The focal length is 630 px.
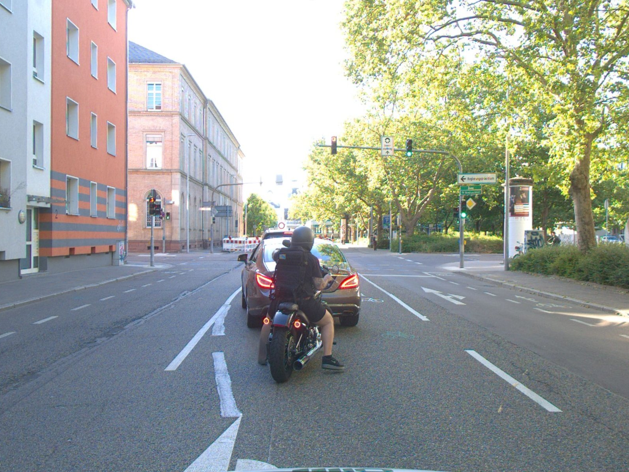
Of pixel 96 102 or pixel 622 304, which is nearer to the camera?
pixel 622 304

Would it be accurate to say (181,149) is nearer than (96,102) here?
No

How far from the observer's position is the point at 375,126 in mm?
52574

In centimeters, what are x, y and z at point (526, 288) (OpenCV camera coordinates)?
(641, 151, 1920)

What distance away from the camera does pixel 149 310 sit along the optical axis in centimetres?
1312

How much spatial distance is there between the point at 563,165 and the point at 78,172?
1779 centimetres

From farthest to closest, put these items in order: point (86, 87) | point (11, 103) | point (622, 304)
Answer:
1. point (86, 87)
2. point (11, 103)
3. point (622, 304)

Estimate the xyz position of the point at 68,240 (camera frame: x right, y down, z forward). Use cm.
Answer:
(-902, 14, 2319)

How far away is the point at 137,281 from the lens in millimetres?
21535

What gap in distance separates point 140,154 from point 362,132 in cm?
1817

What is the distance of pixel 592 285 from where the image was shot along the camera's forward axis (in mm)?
18614

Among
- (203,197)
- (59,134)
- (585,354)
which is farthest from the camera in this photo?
(203,197)

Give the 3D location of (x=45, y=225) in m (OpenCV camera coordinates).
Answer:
(-9.27, -0.34, 21.78)

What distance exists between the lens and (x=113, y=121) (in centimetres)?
2880

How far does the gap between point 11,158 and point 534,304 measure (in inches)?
589

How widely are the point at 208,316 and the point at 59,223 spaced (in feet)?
41.4

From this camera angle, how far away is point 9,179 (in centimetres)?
1864

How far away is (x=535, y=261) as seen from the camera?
2398 cm

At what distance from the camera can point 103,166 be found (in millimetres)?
27517

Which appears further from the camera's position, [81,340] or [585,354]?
[81,340]

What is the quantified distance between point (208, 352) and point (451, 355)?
124 inches

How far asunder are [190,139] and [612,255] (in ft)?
132

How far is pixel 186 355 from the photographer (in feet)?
26.7
